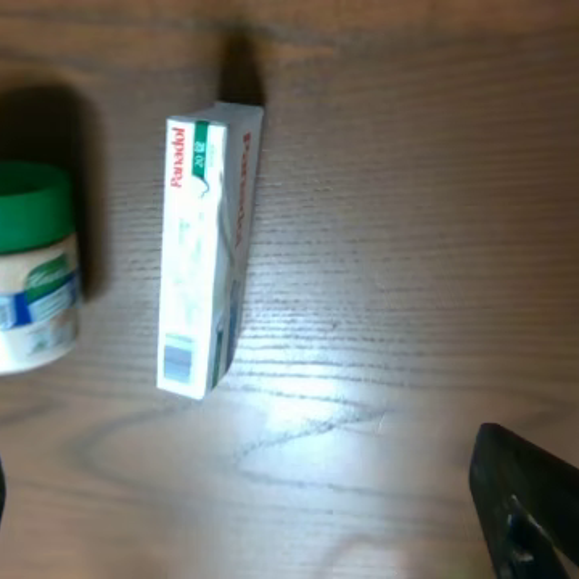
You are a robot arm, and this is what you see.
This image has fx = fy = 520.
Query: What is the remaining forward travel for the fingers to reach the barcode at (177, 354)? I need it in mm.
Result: 121 millimetres
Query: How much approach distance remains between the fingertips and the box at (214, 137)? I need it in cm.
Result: 11.6 centimetres
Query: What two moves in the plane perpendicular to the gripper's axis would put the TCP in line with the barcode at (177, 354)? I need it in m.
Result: 0.021 metres to the left, then 0.049 metres down
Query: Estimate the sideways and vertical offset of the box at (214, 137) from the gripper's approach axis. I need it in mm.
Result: 4 millimetres to the left, then 43 millimetres up
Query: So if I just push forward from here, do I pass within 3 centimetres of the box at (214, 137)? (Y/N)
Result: N
